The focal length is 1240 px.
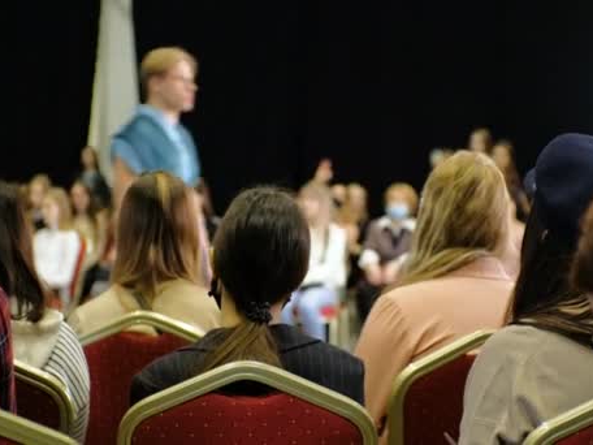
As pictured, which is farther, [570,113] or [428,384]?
[570,113]

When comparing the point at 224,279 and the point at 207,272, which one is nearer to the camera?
the point at 224,279

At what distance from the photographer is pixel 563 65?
11477 millimetres

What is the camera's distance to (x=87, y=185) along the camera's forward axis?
8.98 meters

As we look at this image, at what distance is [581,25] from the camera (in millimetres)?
11327

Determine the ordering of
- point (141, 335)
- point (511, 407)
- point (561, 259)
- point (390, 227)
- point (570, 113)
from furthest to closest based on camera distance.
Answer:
point (570, 113), point (390, 227), point (141, 335), point (561, 259), point (511, 407)

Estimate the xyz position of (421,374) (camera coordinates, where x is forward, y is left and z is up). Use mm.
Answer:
(2248, -228, -275)

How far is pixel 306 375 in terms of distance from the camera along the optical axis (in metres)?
2.08

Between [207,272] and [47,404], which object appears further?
[207,272]

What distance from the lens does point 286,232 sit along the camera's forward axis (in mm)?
2151

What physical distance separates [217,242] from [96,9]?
10.2m

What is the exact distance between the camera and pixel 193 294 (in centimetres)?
307

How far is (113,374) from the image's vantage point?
8.79 feet

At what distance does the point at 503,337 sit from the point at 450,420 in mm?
569

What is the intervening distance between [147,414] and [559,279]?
71 centimetres

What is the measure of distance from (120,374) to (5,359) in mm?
702

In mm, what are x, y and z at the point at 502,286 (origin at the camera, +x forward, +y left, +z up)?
(2812, -469, -146)

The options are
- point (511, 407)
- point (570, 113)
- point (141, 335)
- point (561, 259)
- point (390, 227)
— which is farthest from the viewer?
point (570, 113)

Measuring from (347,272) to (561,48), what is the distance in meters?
3.50

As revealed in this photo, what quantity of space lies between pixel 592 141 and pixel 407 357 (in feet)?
2.75

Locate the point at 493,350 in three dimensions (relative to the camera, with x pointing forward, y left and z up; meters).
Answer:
(1.78, -0.28, -0.18)

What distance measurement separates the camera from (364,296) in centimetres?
896

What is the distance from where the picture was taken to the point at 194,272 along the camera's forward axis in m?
3.18
